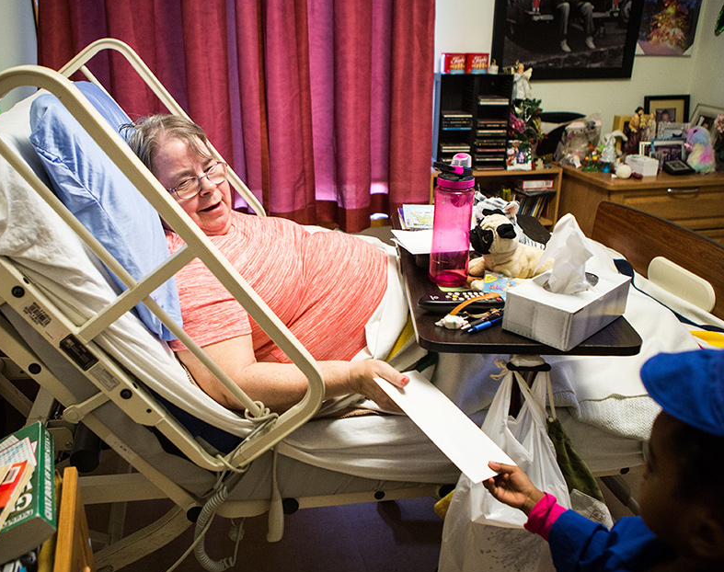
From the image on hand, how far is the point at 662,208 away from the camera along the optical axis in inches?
118

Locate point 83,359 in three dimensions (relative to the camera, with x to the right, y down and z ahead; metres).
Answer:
(-0.50, 0.13, 1.05)

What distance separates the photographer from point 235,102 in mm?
2671

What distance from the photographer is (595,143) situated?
11.1 feet

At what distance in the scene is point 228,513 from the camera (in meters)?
1.31

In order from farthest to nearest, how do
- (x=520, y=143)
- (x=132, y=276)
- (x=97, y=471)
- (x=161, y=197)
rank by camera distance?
(x=520, y=143), (x=97, y=471), (x=132, y=276), (x=161, y=197)

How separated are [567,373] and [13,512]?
3.56 ft

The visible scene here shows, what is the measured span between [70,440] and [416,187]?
2.02 m

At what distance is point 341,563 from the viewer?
5.51 feet

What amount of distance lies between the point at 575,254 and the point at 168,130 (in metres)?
1.06

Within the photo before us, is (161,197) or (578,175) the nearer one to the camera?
(161,197)

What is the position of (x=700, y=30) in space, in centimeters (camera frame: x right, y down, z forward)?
(195, -147, 337)

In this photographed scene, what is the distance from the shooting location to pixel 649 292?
177 cm

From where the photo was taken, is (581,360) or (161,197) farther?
(581,360)

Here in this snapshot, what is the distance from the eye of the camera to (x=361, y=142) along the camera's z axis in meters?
2.76

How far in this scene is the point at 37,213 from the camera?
3.24 feet

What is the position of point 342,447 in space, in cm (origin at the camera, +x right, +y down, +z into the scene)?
(-4, 36, 128)

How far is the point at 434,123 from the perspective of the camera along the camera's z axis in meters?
3.13

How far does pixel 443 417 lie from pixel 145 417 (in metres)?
0.58

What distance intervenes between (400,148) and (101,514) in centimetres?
197

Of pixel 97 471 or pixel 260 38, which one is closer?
pixel 97 471

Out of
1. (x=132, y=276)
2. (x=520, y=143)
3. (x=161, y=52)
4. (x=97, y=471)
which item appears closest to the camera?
(x=132, y=276)

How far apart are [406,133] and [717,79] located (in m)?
1.92
